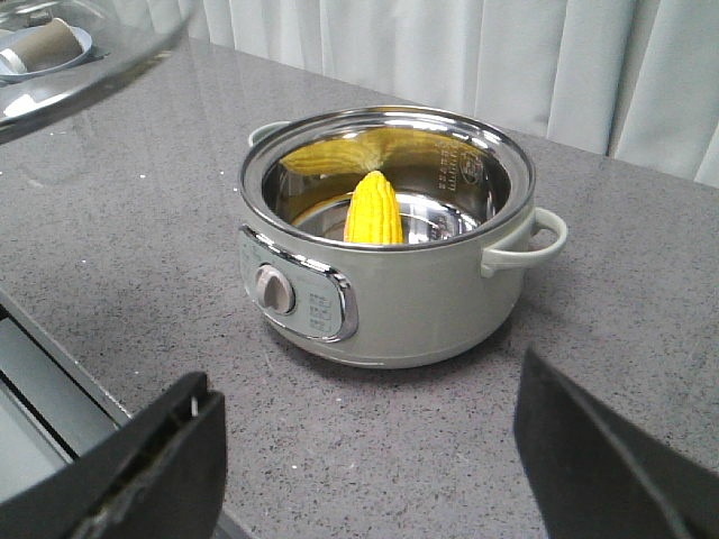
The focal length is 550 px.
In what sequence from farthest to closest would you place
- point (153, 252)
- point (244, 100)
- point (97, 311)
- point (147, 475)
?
1. point (244, 100)
2. point (153, 252)
3. point (97, 311)
4. point (147, 475)

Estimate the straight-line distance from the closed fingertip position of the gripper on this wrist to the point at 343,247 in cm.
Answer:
25.1

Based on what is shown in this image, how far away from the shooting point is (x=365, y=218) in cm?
46.1

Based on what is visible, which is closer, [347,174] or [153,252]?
[347,174]

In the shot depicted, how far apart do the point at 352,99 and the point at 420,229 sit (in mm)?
464

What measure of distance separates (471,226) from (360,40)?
52.2 centimetres

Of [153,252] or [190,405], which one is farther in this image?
[153,252]

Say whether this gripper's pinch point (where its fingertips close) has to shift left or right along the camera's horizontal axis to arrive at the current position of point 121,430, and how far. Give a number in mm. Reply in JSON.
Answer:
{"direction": "left", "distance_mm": 40}

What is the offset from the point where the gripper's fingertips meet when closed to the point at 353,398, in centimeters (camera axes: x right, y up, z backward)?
(-0.5, -7.8, -31.4)

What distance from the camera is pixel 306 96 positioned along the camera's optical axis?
3.066ft

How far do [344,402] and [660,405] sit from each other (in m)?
0.237

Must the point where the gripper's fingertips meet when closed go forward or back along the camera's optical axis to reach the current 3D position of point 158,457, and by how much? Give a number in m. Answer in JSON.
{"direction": "back", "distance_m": 0.031}

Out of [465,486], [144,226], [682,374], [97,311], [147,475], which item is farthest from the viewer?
[144,226]

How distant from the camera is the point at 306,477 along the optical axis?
1.243ft

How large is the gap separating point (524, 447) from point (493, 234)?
0.912ft

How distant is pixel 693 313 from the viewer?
49.7 centimetres

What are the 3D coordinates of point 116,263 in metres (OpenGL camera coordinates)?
(-0.248, -0.007, -0.576)

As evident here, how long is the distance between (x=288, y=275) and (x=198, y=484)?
28.9 cm

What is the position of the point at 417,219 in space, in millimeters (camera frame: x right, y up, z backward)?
(59, 36, -534)

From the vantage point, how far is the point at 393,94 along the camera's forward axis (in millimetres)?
929

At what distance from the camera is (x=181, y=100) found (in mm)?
930

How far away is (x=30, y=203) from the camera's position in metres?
0.674

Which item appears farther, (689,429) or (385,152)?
(385,152)

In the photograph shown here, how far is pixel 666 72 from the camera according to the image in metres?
0.643

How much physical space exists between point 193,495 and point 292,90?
0.926 metres

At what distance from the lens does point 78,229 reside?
62.7 centimetres

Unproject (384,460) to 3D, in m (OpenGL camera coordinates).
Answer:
(0.020, -0.143, -0.387)
